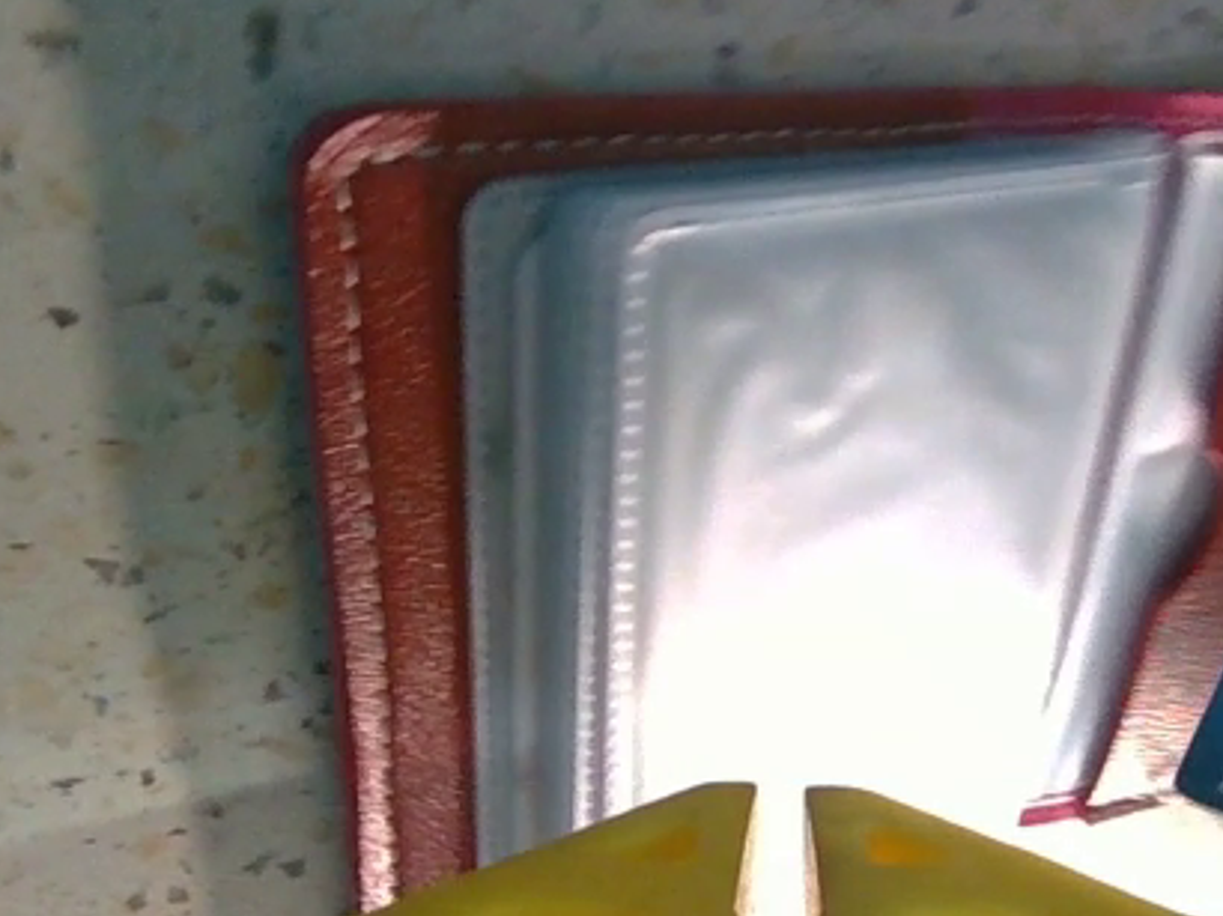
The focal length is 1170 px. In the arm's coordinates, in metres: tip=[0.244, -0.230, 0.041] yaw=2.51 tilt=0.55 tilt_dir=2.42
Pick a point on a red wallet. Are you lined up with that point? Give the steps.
Red wallet: pixel (389, 174)
Spot straight below the gripper: (677, 708)
Offset right in the image ≈ -0.016 m
Offset up in the image ≈ 0.051 m
Image right, in the arm's axes = (cos(yaw), sin(yaw)) = (cos(2.51), sin(2.51)) = (-0.807, 0.590)
Image up, in the arm's axes = (-sin(yaw), cos(yaw)) = (-0.590, -0.807)
Move = offset right · image right + offset up · image up = -0.016 · (-0.807, 0.590) + 0.051 · (-0.590, -0.807) = (-0.017, -0.051) m
New position = tip + move = (0.244, -0.230) + (-0.017, -0.051) = (0.227, -0.281) m
Distance to move = √((-0.017)² + (-0.051)²) = 0.054 m
Lined up (within 0.02 m)? 0.054 ≥ 0.02, so no
